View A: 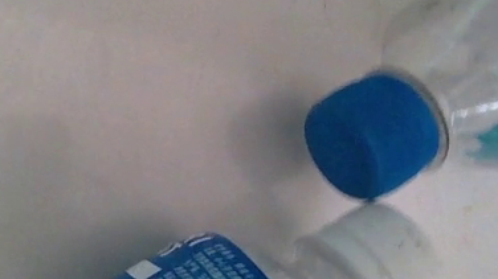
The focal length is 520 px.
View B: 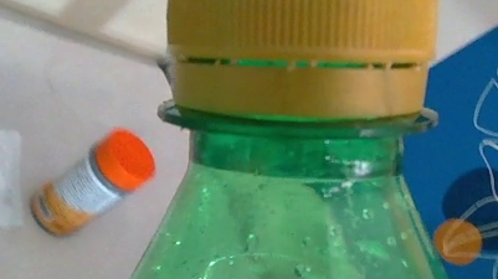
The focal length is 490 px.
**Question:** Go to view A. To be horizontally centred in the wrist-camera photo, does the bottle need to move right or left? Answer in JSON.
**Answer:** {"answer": "left"}

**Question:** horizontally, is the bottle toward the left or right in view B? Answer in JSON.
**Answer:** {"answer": "left"}

